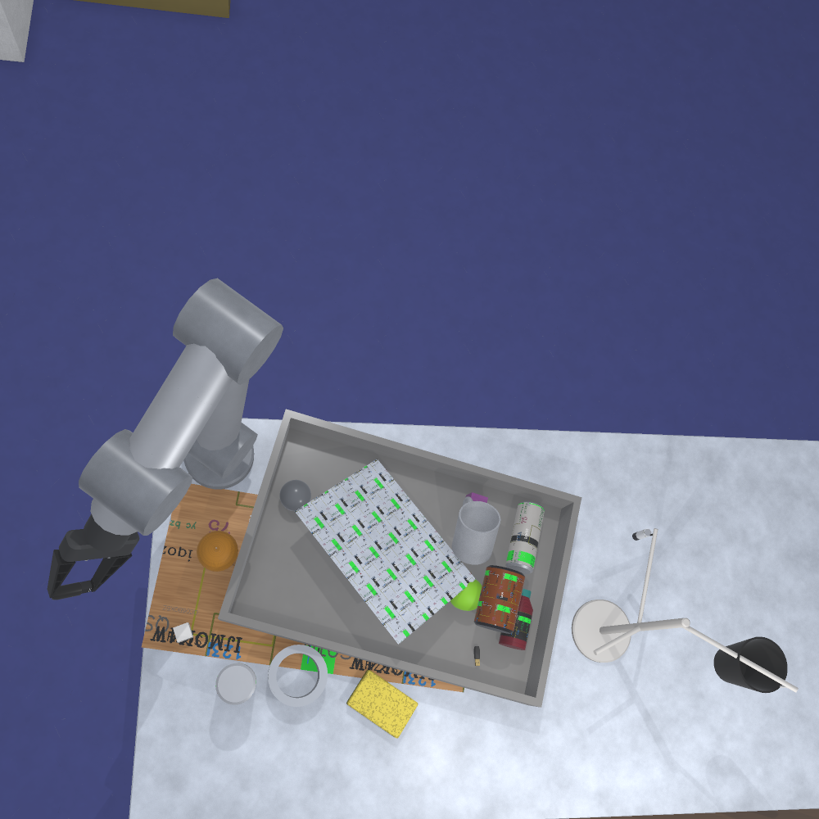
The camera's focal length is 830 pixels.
Q1. Checking: how far is the sponge at (382, 703) from my camera right now? Use feet.
A1. 4.9

Q2. What's the straight distance from the can at (525, 537) over to the sponge at (382, 703)? Use feet.
A2. 1.3

Q3. I'd like the distance from the camera to the spot at (243, 431). Use feet.
A3. 4.8

Q4. Checking: how far is the can at (525, 537) from my camera right now? Use feet.
A4. 5.2

